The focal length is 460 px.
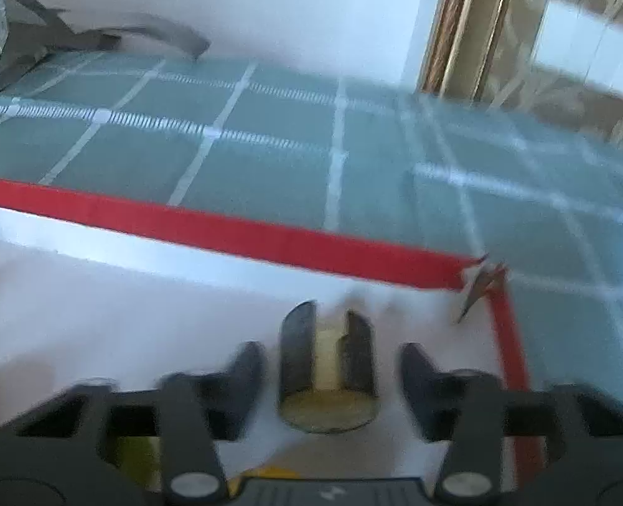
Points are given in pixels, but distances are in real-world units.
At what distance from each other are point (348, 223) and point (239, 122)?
136 millimetres

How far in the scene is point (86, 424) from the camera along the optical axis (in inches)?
2.73

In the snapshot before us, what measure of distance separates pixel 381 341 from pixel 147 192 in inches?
6.31

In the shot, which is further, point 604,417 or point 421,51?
point 421,51

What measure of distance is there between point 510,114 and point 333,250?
0.388 meters

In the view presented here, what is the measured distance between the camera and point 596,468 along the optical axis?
0.053 meters

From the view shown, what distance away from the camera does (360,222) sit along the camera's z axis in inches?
10.62

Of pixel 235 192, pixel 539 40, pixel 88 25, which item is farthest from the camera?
pixel 539 40

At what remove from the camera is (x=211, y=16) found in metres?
0.573

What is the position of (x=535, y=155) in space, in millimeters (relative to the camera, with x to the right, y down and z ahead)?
(213, -92, 400)

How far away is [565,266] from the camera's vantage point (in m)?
0.270

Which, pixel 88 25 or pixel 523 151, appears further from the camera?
pixel 88 25

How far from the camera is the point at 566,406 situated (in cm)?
7.3

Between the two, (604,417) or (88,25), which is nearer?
(604,417)

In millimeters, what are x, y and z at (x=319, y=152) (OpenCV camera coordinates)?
(6, -71, 327)

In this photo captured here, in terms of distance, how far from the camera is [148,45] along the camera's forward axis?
48.1cm

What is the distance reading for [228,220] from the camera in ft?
0.641

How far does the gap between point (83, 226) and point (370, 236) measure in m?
0.153

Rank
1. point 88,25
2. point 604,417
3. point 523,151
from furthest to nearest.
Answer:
point 88,25 → point 523,151 → point 604,417

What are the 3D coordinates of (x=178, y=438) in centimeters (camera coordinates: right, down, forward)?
(-2.2, 3.0, 7.0)

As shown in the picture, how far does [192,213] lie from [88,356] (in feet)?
0.246

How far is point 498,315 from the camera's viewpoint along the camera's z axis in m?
0.178

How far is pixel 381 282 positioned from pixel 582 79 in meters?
0.507
